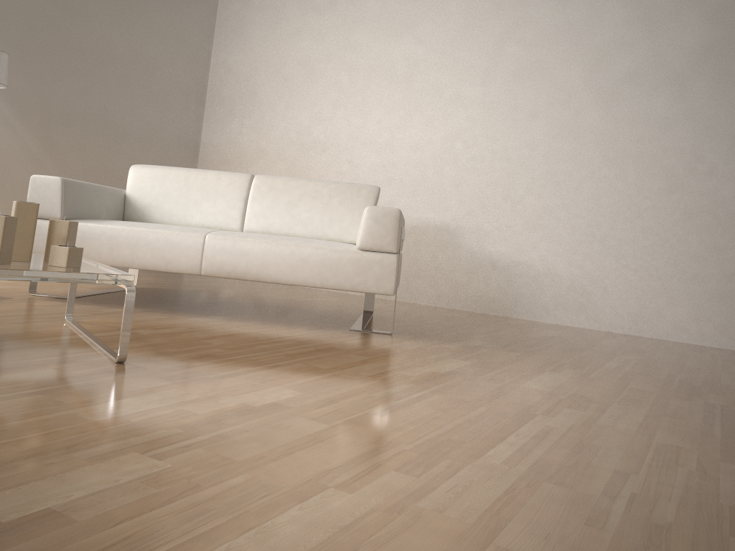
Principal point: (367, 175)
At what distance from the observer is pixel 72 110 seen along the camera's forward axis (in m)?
4.75

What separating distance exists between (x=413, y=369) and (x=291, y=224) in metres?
1.50

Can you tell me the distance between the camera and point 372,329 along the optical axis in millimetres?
3006

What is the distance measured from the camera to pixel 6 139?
4325 millimetres

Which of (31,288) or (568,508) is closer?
(568,508)

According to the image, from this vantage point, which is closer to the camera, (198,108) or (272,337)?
(272,337)

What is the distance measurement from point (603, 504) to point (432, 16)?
421 cm

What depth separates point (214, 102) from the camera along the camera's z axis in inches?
232

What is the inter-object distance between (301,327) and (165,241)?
0.74m

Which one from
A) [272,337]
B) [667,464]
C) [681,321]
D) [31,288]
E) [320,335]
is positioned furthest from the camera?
[681,321]

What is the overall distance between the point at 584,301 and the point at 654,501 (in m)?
3.06

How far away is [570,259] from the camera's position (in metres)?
4.13

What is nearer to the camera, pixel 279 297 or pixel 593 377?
pixel 593 377

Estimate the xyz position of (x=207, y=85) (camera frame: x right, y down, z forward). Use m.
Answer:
(-1.52, -0.86, 5.97)

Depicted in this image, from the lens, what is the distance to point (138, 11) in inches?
207

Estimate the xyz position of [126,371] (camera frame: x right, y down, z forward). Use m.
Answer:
(-0.66, 0.53, 1.71)

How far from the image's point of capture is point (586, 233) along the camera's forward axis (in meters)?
4.11

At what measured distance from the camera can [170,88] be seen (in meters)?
5.58

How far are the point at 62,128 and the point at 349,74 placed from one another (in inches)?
88.3

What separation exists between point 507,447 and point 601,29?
3525mm

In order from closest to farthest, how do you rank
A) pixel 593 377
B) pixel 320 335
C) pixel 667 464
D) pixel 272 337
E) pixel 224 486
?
pixel 224 486
pixel 667 464
pixel 593 377
pixel 272 337
pixel 320 335

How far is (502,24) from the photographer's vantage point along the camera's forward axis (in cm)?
460

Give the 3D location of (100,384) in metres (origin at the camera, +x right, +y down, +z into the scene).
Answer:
(-0.66, 0.52, 1.55)
